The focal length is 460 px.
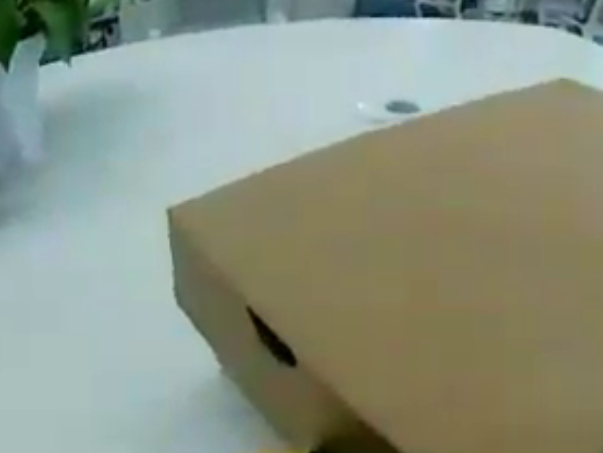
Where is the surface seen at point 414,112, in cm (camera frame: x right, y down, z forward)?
(11.4, -12.1, 46.6)

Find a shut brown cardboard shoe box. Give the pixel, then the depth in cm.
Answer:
(462, 282), 11.9 cm

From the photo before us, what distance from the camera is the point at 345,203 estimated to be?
0.498 feet

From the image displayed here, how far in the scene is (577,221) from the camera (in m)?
0.137

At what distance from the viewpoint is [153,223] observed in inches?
12.92

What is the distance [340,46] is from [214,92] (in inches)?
10.58

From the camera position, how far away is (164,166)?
40.2 centimetres

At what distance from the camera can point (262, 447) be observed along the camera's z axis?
18.1 centimetres

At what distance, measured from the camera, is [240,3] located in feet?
5.330

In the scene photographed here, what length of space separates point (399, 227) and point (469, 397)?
6.1 cm

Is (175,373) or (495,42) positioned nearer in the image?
(175,373)

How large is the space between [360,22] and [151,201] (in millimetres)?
730

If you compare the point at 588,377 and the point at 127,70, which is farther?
the point at 127,70

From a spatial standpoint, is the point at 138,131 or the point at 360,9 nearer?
the point at 138,131

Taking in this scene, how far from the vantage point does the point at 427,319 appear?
0.110m

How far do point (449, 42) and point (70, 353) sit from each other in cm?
77.2

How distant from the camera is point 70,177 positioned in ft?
1.335

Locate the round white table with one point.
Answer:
(5, 380)

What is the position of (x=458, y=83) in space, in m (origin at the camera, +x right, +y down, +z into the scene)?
(0.192, -0.186, 0.549)
